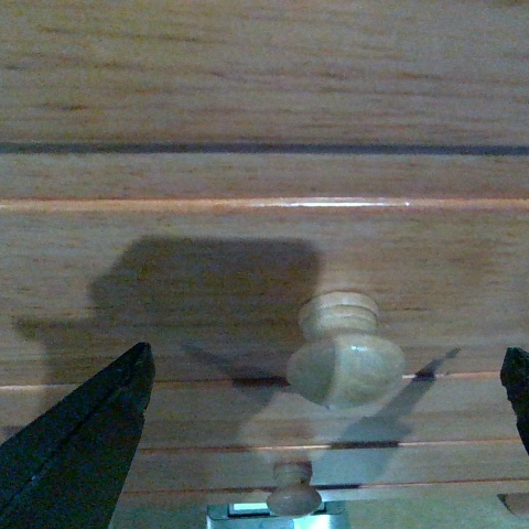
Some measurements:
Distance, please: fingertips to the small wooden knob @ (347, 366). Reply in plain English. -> The small wooden knob @ (347, 366) sits 0.017 meters from the gripper's fingertips.
